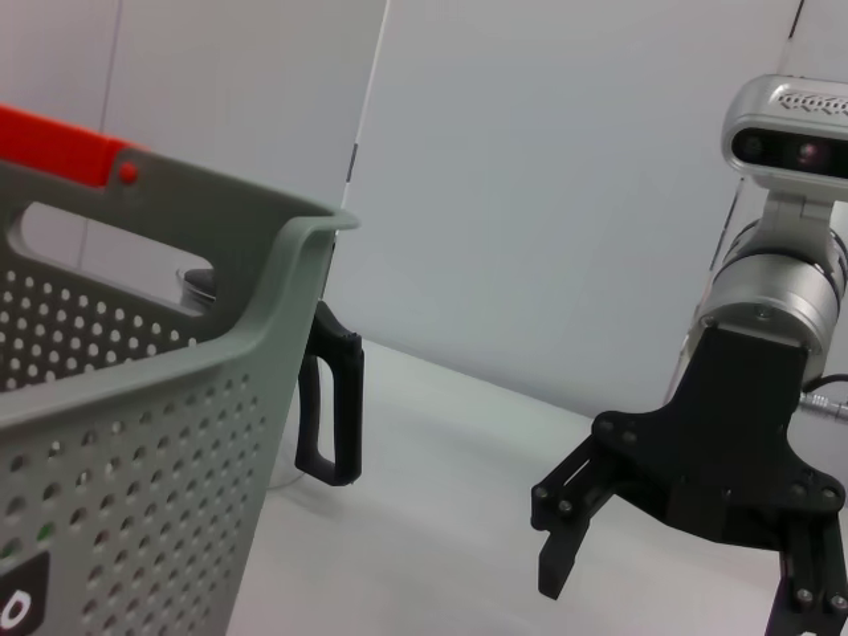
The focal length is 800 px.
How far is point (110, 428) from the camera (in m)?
0.197
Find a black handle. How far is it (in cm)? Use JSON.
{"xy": [334, 343], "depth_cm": 46.4}
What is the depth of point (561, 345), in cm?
84.2
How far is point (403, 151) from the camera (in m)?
0.860
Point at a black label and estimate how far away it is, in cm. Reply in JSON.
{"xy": [24, 583], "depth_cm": 18.5}
